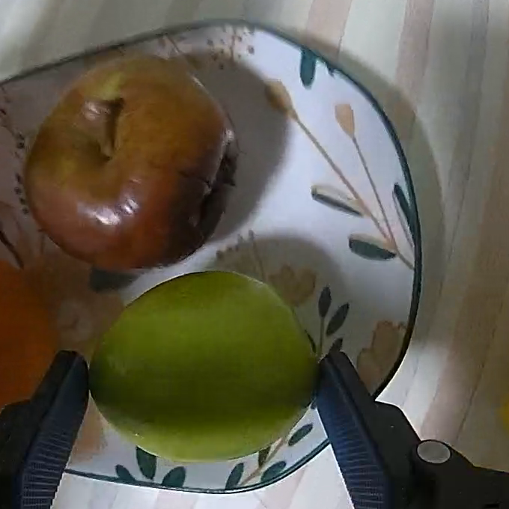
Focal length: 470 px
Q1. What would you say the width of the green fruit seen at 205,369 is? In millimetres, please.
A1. Around 52 millimetres, I'd say.

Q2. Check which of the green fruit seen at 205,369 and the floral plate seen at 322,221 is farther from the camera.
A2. The floral plate, it's more distant.

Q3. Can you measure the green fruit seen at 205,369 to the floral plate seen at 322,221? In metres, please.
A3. The distance is about 0.066 metres.

